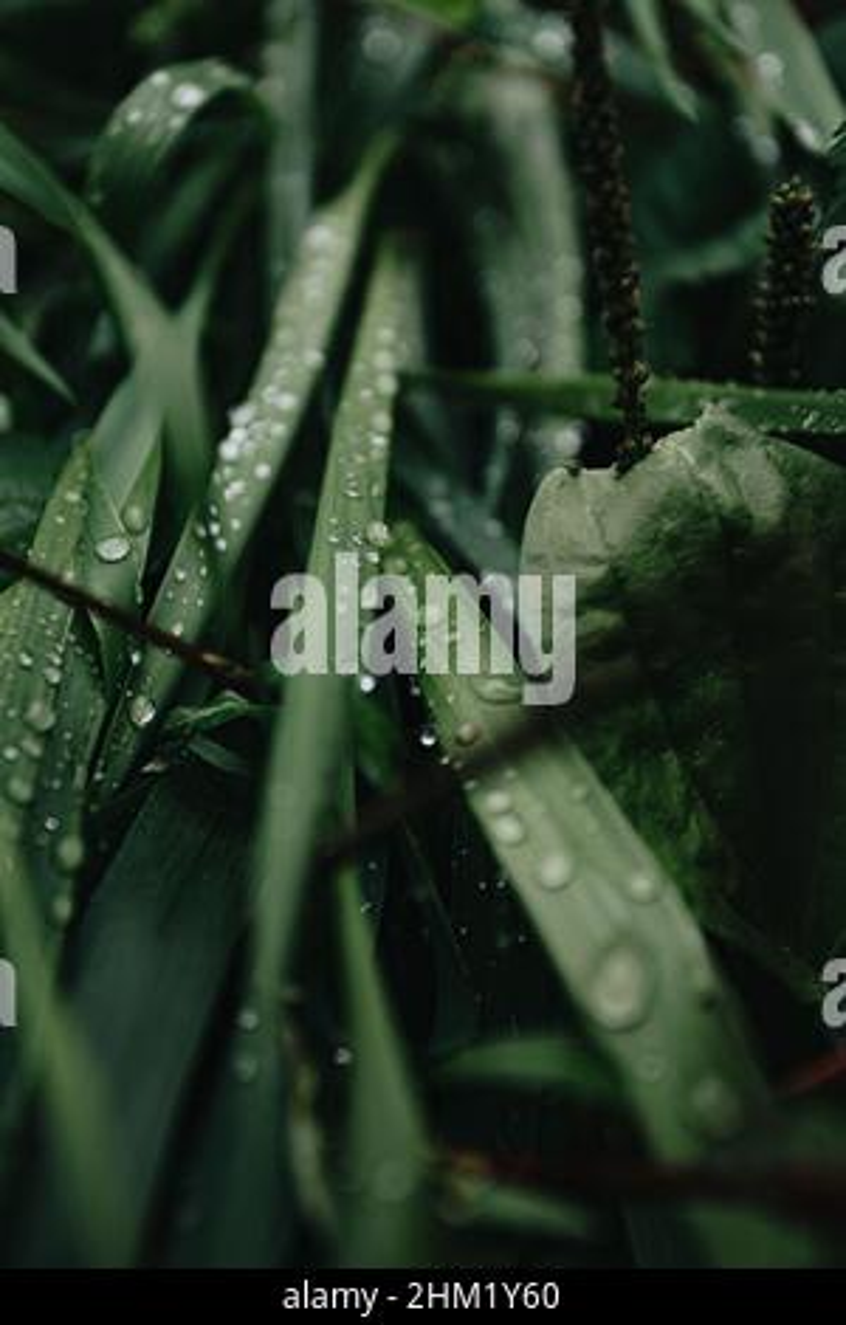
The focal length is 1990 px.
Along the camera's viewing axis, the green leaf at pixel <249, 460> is 0.15 metres out.
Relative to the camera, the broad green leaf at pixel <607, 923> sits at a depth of 0.11 metres.
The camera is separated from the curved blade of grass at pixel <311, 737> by 0.11 metres.
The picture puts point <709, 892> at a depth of 0.13 metres.
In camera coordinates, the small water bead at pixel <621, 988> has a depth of 0.11 metres.
